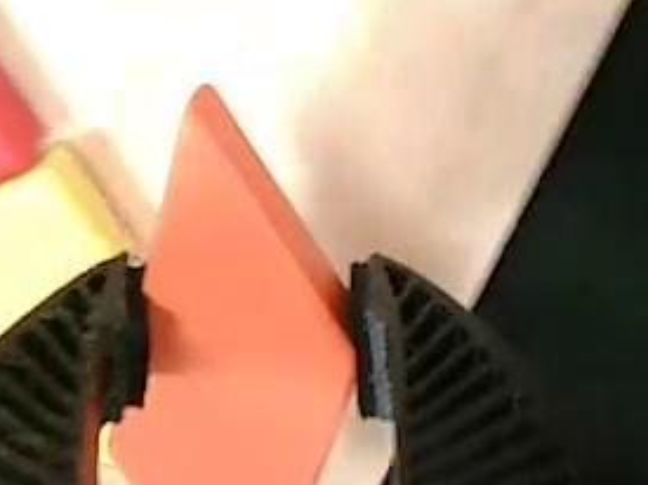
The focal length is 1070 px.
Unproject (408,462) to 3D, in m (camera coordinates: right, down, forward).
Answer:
(0.008, 0.020, 0.099)

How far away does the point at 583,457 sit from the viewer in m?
0.099

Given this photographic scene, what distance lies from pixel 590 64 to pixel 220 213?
0.173 feet

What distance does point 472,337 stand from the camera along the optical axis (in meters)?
0.115

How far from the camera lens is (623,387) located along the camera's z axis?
17.0 centimetres

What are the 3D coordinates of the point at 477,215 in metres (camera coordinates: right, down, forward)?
(0.022, -0.004, 0.153)

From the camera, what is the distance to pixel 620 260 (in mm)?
158

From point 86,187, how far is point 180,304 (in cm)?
3.1

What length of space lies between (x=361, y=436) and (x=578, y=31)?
74mm

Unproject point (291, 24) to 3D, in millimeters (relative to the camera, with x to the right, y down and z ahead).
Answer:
(-4, -29, 139)

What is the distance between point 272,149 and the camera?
5.93 inches

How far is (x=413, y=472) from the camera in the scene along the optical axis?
98mm

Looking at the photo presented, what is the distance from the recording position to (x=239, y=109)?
0.483 feet

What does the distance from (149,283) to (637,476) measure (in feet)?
0.302

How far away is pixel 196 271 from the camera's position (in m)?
0.129

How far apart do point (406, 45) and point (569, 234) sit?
1.50 inches

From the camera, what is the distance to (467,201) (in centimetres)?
15.1
